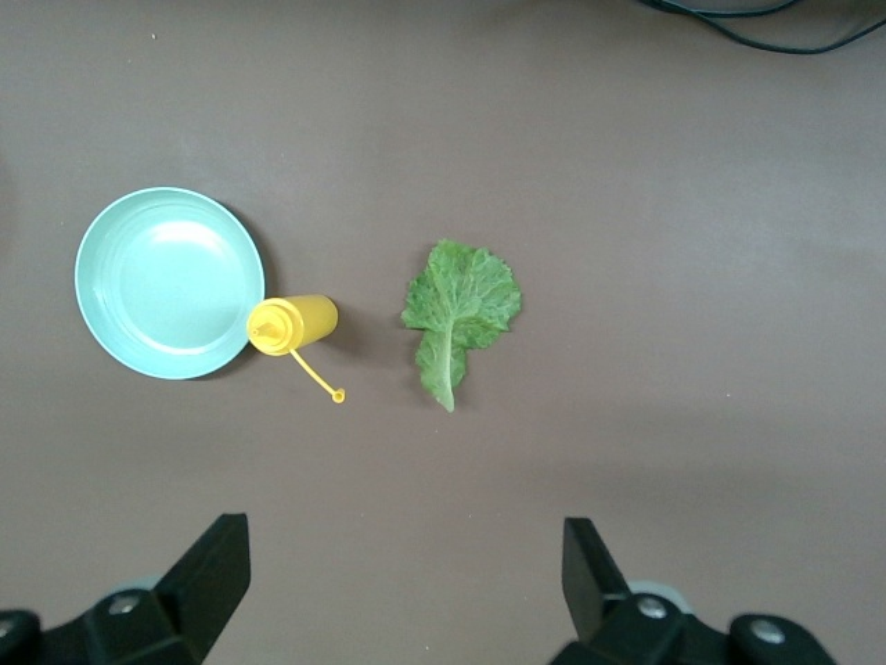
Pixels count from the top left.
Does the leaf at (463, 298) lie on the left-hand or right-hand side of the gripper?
right
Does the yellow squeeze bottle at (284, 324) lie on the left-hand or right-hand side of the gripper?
left
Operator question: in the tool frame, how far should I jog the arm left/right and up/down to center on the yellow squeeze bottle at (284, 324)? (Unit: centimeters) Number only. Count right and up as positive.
[-11.5, 3.7]
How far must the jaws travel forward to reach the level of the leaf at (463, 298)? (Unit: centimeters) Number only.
39.8
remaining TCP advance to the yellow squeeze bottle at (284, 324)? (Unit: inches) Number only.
10.6
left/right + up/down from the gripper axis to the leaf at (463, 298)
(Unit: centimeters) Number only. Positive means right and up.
[3.2, 5.1]
